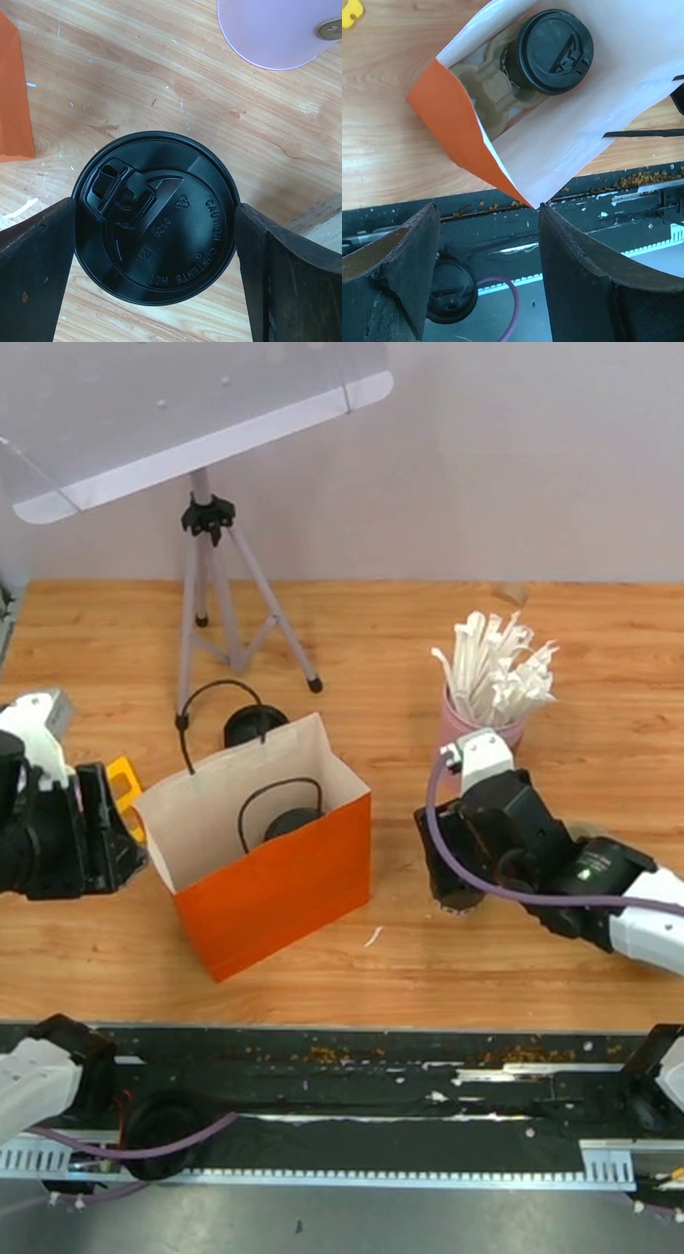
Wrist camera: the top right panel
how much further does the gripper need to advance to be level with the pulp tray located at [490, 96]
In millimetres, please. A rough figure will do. Looks like 257 millimeters.
